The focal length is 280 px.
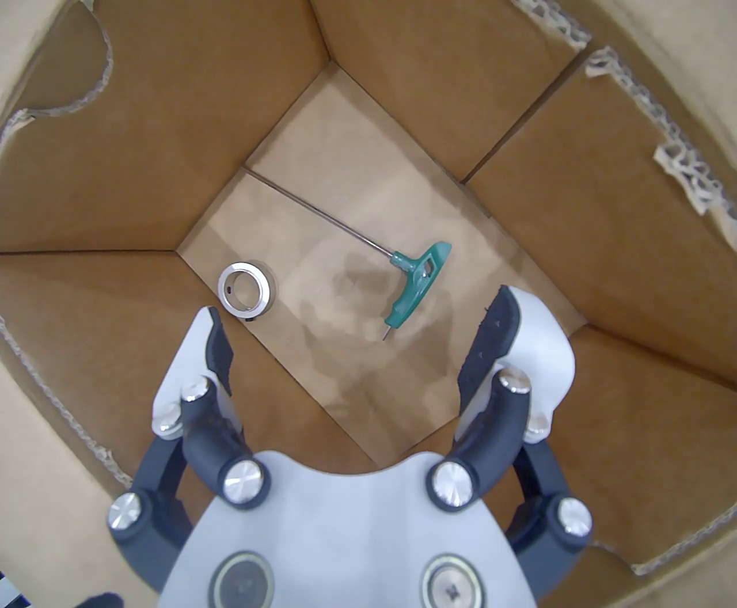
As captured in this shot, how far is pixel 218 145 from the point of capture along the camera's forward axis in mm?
203

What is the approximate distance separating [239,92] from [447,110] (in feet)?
0.458

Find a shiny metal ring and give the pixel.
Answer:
(268, 287)

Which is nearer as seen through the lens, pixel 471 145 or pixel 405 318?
pixel 471 145

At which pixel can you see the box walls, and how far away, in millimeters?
(402, 57), 135 millimeters

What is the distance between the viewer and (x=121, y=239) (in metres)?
0.198

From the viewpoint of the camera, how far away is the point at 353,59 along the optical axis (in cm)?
17.8

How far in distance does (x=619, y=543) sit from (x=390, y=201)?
0.764 ft

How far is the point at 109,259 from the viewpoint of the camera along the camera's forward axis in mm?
196

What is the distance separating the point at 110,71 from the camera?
11.6 centimetres

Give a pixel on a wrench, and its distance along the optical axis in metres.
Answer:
(417,282), 0.213 metres

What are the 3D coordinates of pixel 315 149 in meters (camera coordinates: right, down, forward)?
(-0.036, -0.116, 0.223)

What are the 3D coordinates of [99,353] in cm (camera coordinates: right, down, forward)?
(-14.3, 3.5, 14.3)

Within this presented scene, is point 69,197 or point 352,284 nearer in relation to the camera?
point 69,197

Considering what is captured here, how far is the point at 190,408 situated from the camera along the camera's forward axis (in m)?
0.073

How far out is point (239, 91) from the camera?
180mm

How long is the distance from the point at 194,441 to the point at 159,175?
193mm

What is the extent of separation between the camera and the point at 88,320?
5.98 inches

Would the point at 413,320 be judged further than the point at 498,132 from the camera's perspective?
Yes

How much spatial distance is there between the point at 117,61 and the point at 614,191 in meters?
0.223
